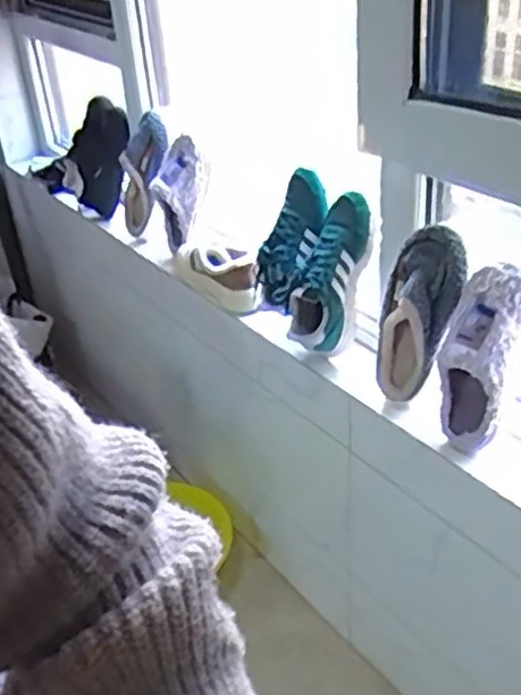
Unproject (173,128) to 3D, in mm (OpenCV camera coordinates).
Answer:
(-178, -449, 1623)

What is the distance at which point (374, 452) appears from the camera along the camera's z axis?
1232mm

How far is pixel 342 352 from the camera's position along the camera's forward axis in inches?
50.32

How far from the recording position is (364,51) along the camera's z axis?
0.92 meters

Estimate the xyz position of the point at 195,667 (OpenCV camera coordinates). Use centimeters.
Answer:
(-2.6, 12.8, 31.5)

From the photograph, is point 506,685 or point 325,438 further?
point 325,438

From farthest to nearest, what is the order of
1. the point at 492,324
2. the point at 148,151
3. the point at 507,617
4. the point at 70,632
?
the point at 148,151, the point at 507,617, the point at 492,324, the point at 70,632

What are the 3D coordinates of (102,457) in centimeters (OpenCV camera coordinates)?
(-6.9, 4.8, 34.8)

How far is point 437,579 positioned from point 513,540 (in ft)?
0.76

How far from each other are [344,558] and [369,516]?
157mm

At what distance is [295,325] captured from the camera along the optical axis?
1.29 meters

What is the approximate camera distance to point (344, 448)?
130.4 centimetres

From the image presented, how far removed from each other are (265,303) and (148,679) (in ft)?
3.59

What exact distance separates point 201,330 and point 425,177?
0.63 m

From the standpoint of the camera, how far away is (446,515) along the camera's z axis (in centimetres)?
113.2

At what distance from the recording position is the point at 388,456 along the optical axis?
1201 mm

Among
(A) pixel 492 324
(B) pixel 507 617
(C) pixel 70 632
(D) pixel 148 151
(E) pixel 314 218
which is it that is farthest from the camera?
(D) pixel 148 151

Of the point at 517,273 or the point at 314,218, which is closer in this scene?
the point at 517,273

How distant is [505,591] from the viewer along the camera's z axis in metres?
1.08

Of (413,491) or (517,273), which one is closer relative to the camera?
(517,273)

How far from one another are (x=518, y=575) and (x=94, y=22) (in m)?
1.44

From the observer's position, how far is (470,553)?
1.12 meters

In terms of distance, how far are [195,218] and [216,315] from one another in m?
0.21
